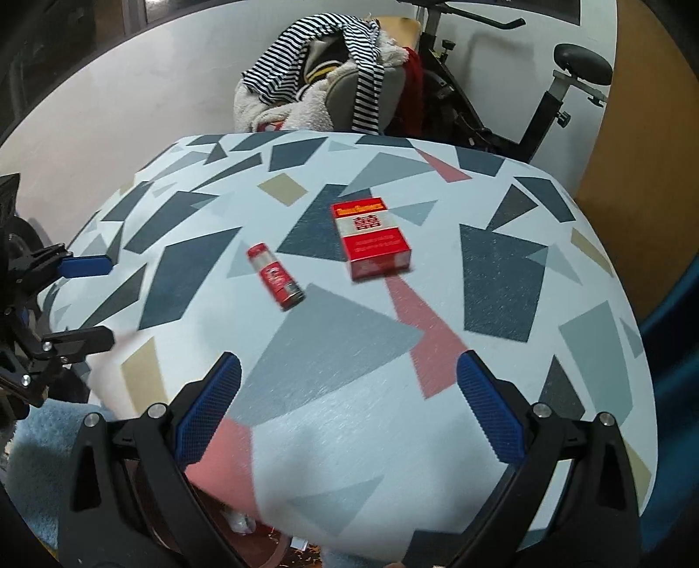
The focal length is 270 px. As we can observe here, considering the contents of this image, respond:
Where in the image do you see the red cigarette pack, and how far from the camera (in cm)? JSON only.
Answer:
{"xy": [371, 238], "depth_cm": 24.1}

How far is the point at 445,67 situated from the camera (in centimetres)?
76.2

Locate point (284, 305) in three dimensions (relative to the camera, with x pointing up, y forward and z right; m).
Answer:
(-0.021, 0.223, -0.055)

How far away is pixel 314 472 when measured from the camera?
140mm

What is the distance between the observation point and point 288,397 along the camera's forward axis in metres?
0.17

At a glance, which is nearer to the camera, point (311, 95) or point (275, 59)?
point (311, 95)

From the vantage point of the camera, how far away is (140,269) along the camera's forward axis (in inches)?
10.53

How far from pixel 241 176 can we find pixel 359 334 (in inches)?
13.26

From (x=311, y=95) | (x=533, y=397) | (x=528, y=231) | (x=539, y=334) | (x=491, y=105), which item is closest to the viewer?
(x=533, y=397)

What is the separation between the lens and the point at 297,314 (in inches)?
8.65

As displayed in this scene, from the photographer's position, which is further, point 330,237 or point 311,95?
point 311,95

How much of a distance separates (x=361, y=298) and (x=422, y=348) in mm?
67

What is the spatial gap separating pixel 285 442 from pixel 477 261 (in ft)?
0.77

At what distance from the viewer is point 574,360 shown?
0.17 m

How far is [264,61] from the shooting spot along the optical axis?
0.69 meters

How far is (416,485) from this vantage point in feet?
0.43

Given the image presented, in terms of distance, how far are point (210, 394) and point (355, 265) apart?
0.548 feet

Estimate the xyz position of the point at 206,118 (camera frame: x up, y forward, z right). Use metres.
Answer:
(0.695, 0.883, -0.618)
